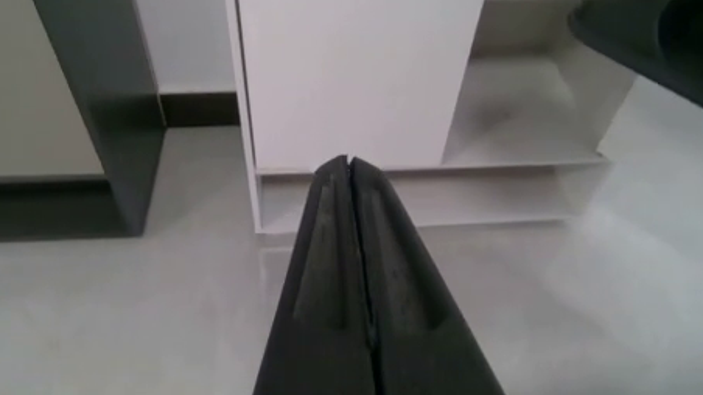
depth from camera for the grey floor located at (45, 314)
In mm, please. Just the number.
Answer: 497
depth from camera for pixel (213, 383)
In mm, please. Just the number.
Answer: 467
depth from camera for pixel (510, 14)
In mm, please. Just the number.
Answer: 605
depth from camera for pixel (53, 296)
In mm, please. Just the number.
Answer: 511
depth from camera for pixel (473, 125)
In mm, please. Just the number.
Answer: 554
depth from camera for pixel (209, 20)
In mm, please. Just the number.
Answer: 585
